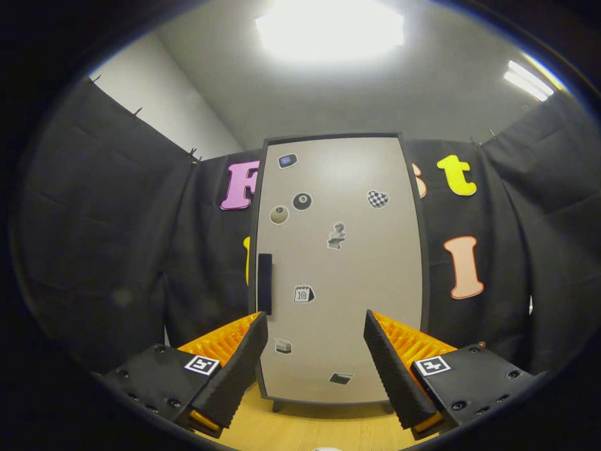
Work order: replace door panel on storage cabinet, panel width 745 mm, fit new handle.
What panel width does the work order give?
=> The work order gives a panel width of 745 mm.
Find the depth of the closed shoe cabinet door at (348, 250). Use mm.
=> roughly 399 mm
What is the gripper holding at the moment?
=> Nothing, it's empty.
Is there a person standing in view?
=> No, nobody is visible.
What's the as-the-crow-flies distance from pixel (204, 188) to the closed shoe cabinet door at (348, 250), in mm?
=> roughly 1007 mm
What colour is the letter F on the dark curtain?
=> The letter F is pink-purple.
